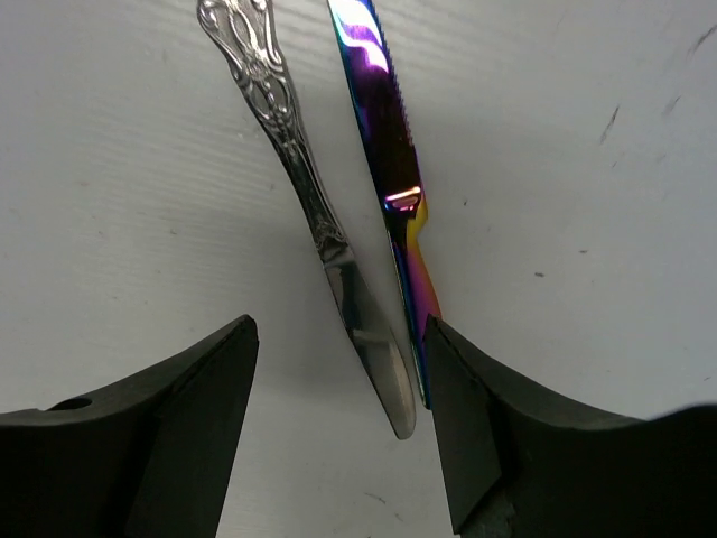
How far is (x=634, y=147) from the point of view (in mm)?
182

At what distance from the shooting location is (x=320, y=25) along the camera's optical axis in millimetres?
159

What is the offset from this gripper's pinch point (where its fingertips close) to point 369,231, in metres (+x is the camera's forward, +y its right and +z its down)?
(0.043, 0.011, -0.036)

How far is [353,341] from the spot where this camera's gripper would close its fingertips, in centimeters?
6.7

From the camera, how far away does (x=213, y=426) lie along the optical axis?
104 mm

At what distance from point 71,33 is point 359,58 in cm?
10.5

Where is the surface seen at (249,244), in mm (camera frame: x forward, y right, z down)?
(193, -48, -14)

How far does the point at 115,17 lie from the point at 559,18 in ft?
0.531

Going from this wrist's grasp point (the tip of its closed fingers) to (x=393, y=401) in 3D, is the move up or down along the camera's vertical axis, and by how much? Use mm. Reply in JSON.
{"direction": "down", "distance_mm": 50}

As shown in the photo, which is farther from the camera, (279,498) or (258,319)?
(279,498)

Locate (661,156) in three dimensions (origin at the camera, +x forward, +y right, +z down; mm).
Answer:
(184, 128, -51)

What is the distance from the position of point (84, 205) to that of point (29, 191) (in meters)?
0.022

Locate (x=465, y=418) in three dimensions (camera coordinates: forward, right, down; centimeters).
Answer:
(9.3, 2.3, 3.0)

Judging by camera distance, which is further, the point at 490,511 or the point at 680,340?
the point at 680,340

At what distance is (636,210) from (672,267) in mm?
38

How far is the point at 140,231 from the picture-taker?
0.189 metres

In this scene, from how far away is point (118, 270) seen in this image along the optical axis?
19.6cm

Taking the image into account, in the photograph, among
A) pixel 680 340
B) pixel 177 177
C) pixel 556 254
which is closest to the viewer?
pixel 177 177

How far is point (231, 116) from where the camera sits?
171 mm

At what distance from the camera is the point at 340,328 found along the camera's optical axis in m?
0.213

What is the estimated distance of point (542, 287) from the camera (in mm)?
208

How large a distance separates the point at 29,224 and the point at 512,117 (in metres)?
0.207

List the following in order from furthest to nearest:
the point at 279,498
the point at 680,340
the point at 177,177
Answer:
the point at 279,498, the point at 680,340, the point at 177,177

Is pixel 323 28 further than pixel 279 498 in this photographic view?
No

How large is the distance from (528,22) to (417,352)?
14.7 centimetres

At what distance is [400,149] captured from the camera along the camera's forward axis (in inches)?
6.95

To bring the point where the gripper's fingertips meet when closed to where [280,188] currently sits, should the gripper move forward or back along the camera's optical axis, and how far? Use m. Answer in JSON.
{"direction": "forward", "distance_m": 0.034}
